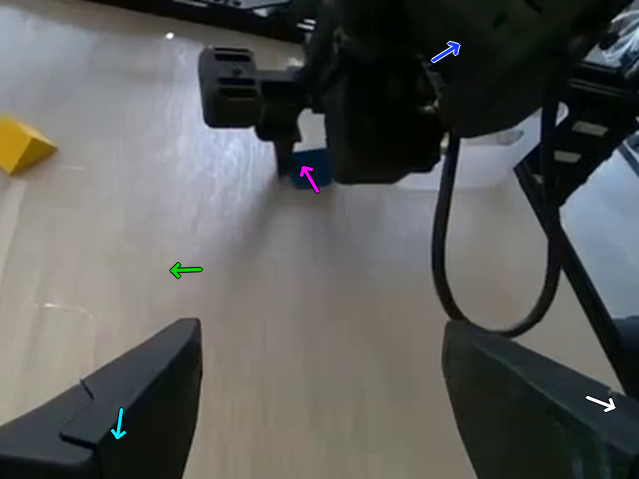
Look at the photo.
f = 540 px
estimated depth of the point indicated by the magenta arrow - 40 centimetres
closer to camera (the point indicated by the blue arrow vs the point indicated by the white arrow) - The point indicated by the white arrow
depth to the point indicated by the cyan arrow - 6 centimetres
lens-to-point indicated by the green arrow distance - 32 centimetres
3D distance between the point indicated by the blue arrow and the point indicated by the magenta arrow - 19 centimetres
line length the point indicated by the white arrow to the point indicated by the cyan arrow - 6 centimetres
